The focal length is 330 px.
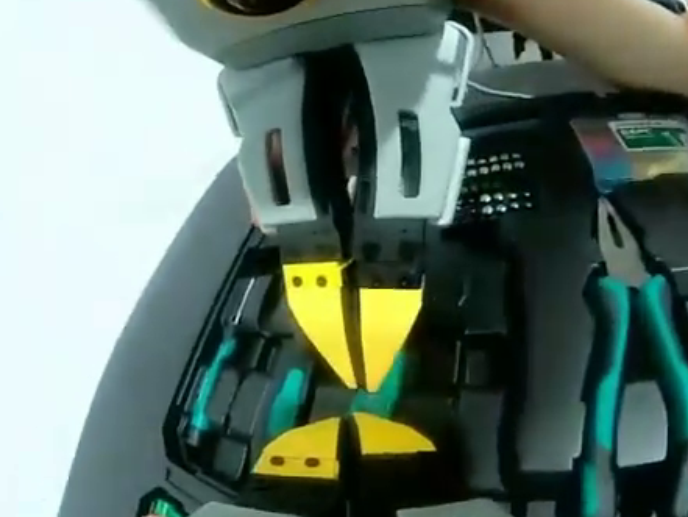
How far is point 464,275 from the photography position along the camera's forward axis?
146 millimetres

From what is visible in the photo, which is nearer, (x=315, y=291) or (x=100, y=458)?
(x=315, y=291)

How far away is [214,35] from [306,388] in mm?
144

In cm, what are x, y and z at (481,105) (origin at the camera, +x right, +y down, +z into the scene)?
(10.5, -11.9, 22.0)

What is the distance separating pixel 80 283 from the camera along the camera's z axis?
0.314 meters

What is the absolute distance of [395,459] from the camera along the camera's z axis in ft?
0.242

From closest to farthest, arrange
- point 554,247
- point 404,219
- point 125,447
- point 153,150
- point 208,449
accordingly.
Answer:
point 404,219 → point 554,247 → point 208,449 → point 125,447 → point 153,150

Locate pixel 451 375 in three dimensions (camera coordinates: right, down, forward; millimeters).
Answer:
(42, 45, 119)

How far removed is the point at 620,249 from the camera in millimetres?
112

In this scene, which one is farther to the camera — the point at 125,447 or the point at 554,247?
the point at 125,447

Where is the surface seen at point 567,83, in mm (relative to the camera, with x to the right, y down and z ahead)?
(230, -187, 251)

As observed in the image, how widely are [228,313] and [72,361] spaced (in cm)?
27.7

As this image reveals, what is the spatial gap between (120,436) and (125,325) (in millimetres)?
175

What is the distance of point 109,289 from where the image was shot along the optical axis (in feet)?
1.148

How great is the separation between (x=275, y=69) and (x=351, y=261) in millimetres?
71

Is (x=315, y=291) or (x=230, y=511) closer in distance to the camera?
(x=230, y=511)

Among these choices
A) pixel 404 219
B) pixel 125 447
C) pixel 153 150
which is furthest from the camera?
pixel 153 150

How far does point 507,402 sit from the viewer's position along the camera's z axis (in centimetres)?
10.3

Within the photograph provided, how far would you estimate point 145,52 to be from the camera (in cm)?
38.3

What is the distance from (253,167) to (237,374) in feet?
0.401

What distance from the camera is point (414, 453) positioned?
76 millimetres

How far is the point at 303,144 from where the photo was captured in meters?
0.104

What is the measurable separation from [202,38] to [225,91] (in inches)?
1.28
